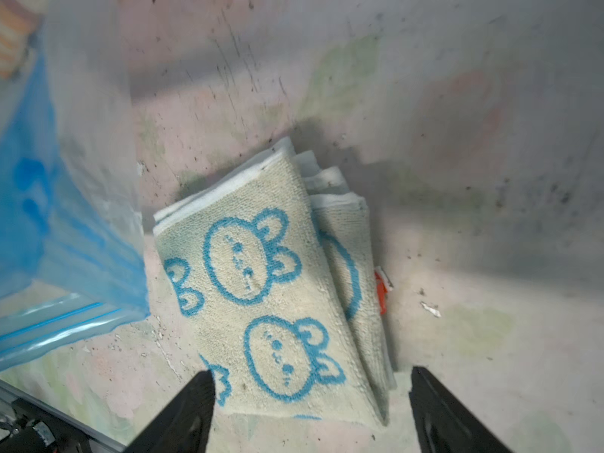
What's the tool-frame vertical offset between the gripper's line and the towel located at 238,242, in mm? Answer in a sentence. Nudge it 16 mm up.
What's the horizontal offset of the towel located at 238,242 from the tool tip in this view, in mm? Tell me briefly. Maybe 41 mm left.
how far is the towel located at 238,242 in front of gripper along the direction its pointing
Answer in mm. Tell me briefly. About 70 mm along the axis.
